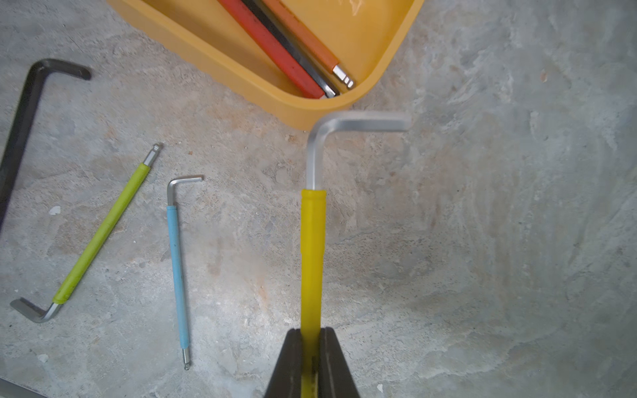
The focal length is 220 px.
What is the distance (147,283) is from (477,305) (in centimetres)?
28.7

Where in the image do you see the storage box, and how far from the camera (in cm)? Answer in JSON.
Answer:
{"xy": [261, 93], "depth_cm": 14.2}

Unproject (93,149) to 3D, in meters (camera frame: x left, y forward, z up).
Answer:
(0.185, 0.190, 0.046)

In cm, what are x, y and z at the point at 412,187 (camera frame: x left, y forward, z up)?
(-9.1, 20.0, 1.6)

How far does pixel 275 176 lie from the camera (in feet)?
0.639

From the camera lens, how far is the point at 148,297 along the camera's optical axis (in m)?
0.187

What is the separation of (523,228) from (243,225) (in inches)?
9.94

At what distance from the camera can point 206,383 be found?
0.608 ft

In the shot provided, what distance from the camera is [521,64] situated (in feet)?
0.688

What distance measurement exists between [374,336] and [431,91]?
211mm

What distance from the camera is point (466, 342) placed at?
19.8 cm

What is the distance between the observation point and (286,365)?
69 mm

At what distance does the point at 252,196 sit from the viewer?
0.635 feet

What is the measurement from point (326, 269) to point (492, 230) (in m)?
0.155

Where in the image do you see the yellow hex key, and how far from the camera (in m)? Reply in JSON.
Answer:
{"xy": [312, 258], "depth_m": 0.081}

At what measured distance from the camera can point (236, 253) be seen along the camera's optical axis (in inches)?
7.51
